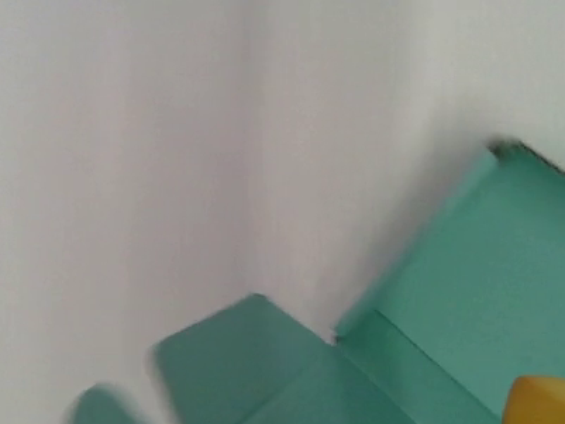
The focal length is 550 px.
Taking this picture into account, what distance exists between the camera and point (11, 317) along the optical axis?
415 mm

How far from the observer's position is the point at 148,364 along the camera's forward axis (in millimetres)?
351

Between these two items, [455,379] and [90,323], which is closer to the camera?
[455,379]

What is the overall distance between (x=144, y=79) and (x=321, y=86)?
11.6cm

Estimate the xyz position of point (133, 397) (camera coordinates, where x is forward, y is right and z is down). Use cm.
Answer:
(36.2, -10.0, 12.4)

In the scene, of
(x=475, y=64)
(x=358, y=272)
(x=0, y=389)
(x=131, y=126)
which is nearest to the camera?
(x=475, y=64)

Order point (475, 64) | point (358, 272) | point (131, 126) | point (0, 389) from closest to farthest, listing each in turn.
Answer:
point (475, 64) < point (358, 272) < point (131, 126) < point (0, 389)

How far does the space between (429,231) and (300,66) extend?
0.10 meters

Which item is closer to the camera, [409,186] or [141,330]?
[409,186]

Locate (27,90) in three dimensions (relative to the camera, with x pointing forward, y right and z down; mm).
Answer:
(374, -181, -86)

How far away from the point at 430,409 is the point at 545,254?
0.08 meters

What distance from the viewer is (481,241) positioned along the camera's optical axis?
24.5 centimetres

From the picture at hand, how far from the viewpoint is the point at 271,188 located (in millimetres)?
293

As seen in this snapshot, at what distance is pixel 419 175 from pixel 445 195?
1.5cm

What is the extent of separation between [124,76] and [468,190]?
0.691 feet

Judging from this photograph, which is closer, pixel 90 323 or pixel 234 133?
pixel 234 133

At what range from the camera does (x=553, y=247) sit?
0.763 feet

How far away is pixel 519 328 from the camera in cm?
24.2

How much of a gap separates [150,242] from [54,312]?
4.42 inches

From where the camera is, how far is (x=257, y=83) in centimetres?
29.0

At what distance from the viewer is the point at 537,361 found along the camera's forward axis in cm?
24.1

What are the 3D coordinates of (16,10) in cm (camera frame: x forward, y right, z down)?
(36.9, -18.9, -14.3)

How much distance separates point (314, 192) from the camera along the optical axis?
11.11 inches
